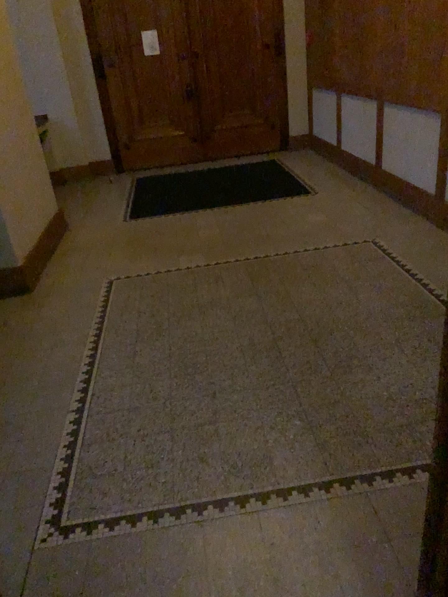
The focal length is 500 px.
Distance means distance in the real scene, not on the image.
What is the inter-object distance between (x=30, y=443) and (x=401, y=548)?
1581 mm

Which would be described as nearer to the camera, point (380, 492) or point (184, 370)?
point (380, 492)

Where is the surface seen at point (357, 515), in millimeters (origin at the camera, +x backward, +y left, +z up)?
(-1716, -461, -769)

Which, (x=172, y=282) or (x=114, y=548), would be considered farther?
(x=172, y=282)

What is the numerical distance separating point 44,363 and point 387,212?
3.26 metres

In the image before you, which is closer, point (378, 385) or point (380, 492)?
point (380, 492)

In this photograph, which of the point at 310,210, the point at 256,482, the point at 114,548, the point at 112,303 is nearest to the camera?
the point at 114,548

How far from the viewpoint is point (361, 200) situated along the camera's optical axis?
493 centimetres

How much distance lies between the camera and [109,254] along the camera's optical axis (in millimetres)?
4348

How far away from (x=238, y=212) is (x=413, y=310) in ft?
7.99

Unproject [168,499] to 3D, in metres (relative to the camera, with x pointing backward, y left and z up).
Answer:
(-1.87, 0.21, -0.78)

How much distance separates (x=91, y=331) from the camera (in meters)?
3.14

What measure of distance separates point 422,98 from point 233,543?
370cm

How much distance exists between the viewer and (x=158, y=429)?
88.1 inches

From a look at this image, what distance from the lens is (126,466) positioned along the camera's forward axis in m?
2.05

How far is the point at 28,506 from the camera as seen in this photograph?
1909mm

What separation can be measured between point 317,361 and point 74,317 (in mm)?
1680

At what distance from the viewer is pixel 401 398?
7.32 feet

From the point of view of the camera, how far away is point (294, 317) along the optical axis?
3.01 meters

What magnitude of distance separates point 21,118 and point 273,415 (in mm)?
3251

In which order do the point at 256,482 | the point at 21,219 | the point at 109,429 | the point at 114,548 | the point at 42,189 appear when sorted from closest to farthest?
the point at 114,548 → the point at 256,482 → the point at 109,429 → the point at 21,219 → the point at 42,189

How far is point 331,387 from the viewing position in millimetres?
2367

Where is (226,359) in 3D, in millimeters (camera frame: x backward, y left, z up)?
(-2691, -18, -362)
